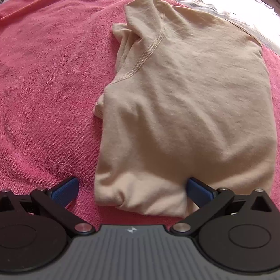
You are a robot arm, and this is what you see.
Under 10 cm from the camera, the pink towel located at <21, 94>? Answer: No.
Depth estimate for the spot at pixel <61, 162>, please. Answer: 18.5 cm.
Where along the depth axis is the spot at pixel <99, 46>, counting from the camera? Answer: 23.0 cm.
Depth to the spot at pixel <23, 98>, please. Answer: 20.5 cm.
